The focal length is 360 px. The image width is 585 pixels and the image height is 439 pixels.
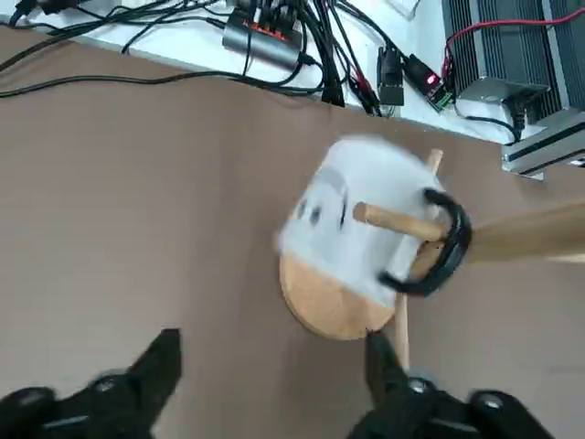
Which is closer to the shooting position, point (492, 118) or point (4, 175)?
point (4, 175)

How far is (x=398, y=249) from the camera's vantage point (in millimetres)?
191

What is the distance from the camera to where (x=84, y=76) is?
0.389 meters

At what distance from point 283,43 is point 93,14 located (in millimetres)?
220

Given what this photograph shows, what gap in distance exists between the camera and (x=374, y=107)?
0.472 metres

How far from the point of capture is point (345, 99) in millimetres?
467

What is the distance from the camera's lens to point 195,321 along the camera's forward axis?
36.9 centimetres

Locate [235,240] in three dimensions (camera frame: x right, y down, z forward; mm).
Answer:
(-65, 18, 395)

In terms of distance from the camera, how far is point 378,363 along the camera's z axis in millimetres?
117

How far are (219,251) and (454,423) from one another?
32.2 cm

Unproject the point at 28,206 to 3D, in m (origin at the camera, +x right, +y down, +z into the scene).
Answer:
(-0.266, -0.018, 0.352)

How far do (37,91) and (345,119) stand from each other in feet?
1.153

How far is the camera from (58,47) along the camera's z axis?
15.38 inches

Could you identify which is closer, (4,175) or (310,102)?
(4,175)

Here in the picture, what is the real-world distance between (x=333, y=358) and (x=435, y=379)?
131 mm

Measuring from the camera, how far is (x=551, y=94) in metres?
0.489

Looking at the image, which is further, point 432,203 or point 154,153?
point 154,153
